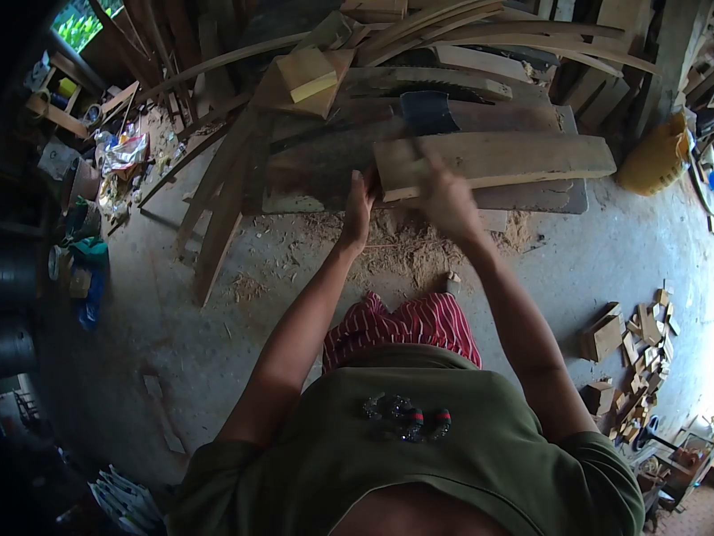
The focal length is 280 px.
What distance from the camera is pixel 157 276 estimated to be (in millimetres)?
1397

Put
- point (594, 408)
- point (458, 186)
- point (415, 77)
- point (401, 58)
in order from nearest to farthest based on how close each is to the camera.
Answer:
1. point (458, 186)
2. point (415, 77)
3. point (401, 58)
4. point (594, 408)

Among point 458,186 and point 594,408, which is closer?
point 458,186

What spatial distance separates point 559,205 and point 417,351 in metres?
0.434

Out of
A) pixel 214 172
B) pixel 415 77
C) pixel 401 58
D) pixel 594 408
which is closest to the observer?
pixel 415 77

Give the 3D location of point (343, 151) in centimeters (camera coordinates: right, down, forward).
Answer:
(-3.1, -22.4, 49.8)

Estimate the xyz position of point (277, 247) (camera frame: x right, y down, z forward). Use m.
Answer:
(-0.411, -0.102, 1.371)

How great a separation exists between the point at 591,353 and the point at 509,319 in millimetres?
1430

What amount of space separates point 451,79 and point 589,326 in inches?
58.78

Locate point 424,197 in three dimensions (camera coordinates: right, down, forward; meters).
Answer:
(0.088, -0.095, 0.352)

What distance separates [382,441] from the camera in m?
0.169

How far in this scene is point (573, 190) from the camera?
0.466 meters

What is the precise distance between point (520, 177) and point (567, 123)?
1.045ft

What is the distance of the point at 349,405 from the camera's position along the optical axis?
0.661 ft

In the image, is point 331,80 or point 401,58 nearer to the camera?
point 331,80

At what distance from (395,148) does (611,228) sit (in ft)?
5.673

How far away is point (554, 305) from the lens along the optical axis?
121.1cm

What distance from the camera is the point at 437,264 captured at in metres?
1.293

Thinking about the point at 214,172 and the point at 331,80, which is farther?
the point at 214,172

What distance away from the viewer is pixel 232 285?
1381 millimetres

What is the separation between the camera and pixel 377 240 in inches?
51.71

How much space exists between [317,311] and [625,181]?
221.6 centimetres

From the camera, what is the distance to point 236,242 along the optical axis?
138.6 cm
